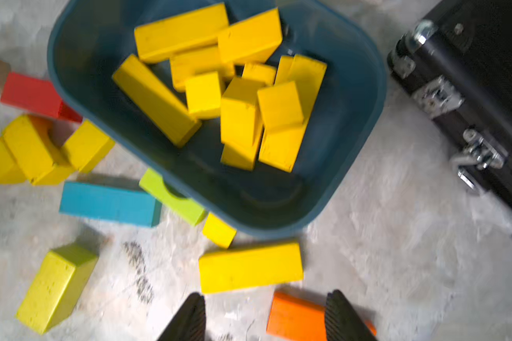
From fingertips to the small yellow wooden block seen at 149,94, what's the distance?
20.8 cm
